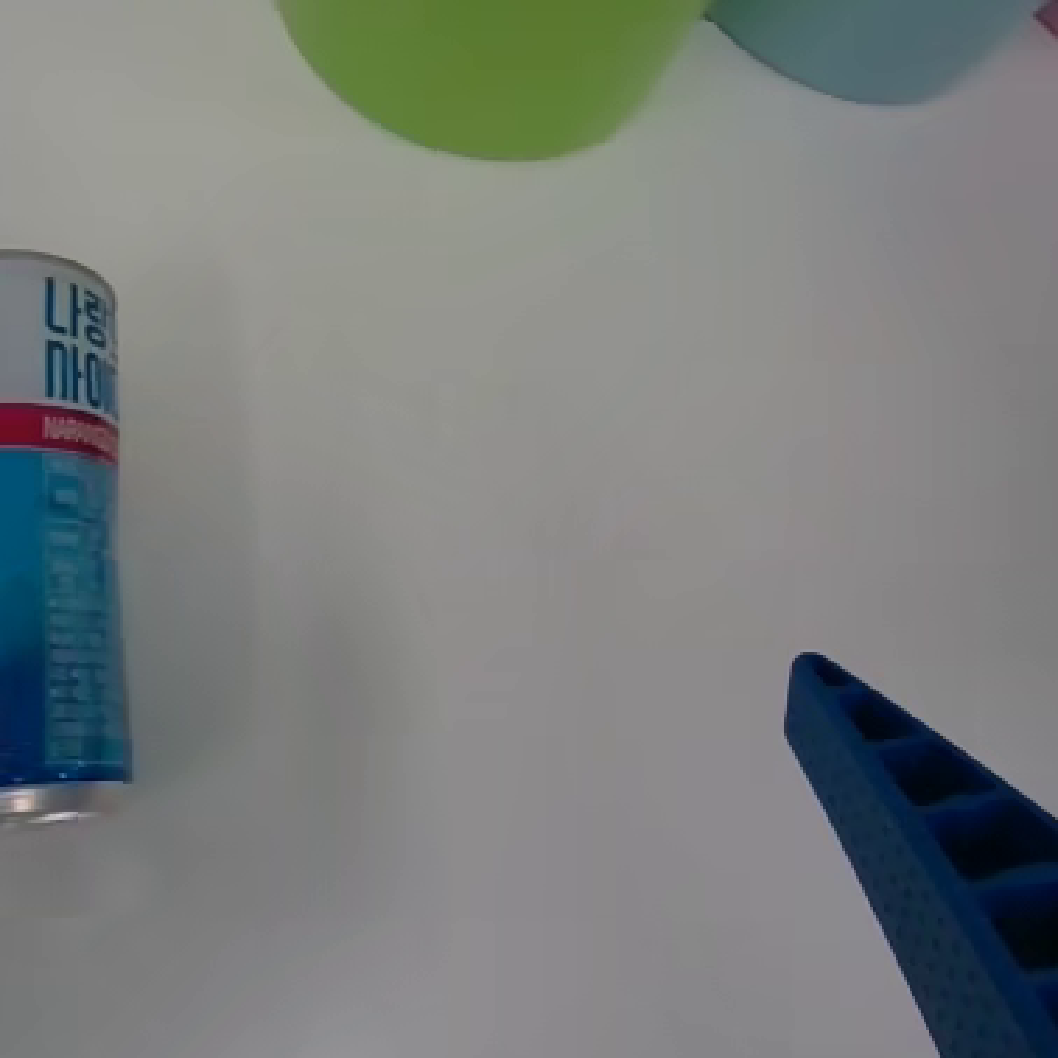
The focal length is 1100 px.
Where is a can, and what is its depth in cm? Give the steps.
Pixel: (15, 415)
Endpoints: (4, 250), (21, 815)
Size in pixels = √((21 − 4)² + (815 − 250)²) = 565 px
Actual size ≈ 13.3 cm
Distance from the camera = focal length × actual size ÷ size in pixels = 1100 × 13.3 ÷ 565 = 25.9 cm
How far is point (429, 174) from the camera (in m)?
0.380
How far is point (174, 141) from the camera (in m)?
0.366
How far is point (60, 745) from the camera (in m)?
0.231
